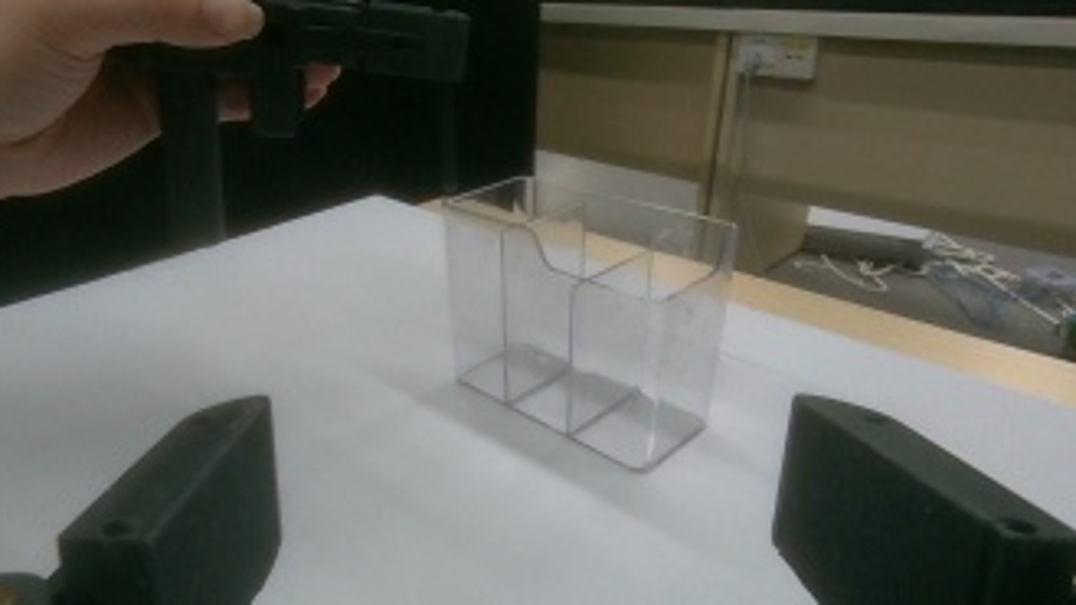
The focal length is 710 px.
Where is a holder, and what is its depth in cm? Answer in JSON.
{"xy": [590, 325], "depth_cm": 30.2}
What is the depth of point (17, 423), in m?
0.377
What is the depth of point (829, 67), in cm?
144.5
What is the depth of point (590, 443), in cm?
33.5
